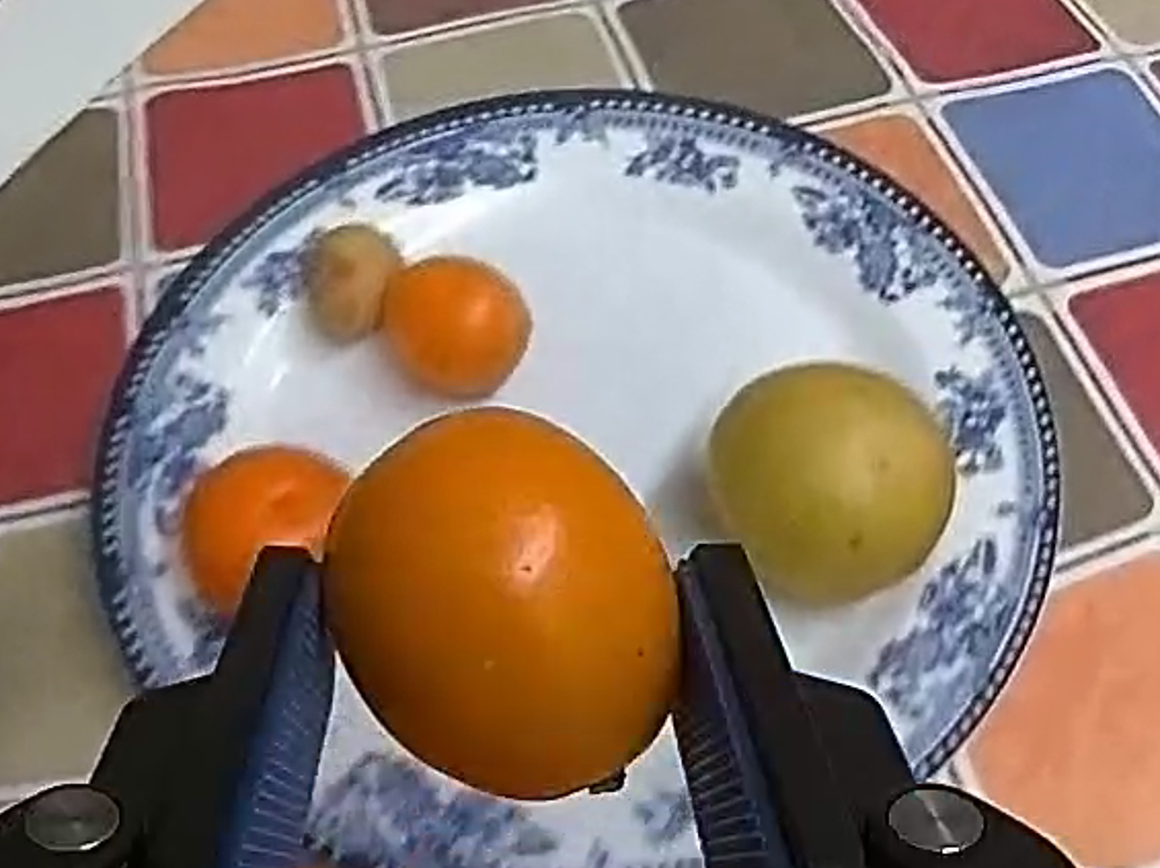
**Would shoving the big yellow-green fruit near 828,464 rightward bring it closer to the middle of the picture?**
no

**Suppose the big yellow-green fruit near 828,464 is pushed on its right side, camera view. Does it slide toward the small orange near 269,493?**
yes

